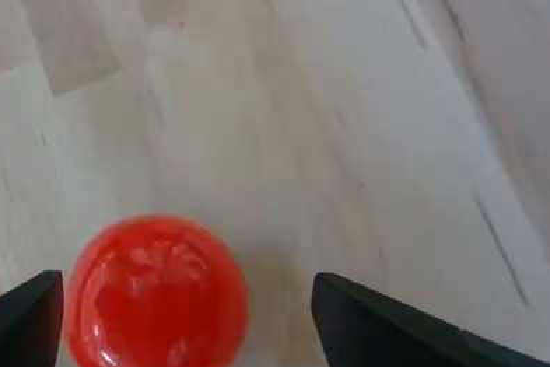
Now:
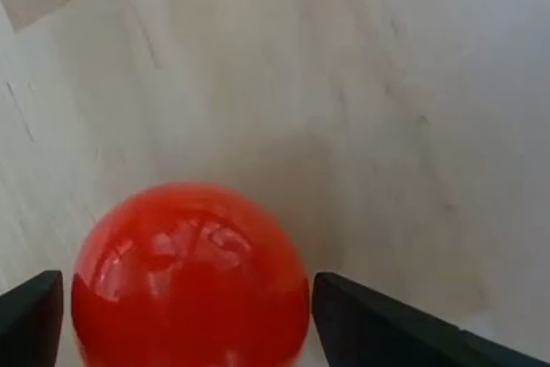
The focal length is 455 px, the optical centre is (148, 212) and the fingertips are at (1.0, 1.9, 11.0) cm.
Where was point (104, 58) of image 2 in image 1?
[121, 122]
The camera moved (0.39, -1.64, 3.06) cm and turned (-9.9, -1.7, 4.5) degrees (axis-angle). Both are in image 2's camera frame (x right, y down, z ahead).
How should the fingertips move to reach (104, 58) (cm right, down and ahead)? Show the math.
Match in image 1: (121, 122)
Lens distortion: small
Without the rotation = (121, 122) rotated by (9.9, 1.7, -4.5) degrees = (123, 39)
Shift in x = 123 - 104 = 19 px
Pixels from centre = 123 - 148 = -25 px
Depth = (focal length * move right - pixels from centre * move ahead) / shift = (455 * 0.39 - (-25) * 3.06) / 19 = (177.45 - (-76.5)) / 19 = 253.95 / 19 = 13.4 cm
Right of the camera = (x - centre x) * depth / focal length = (104 - 148) * 13.4 / 455 = -1.3 cm
Down from the camera = (y - centre y) * depth / focal length = (58 - 212) * 13.4 / 455 = -4.5 cm
Offset = (right, down, depth) - fingertips = (-1.3, -4.5, 13.4) - (1.0, 1.9, 11.0) = (-2.3, -6.4, 2.4) cm
Between the fingers? no
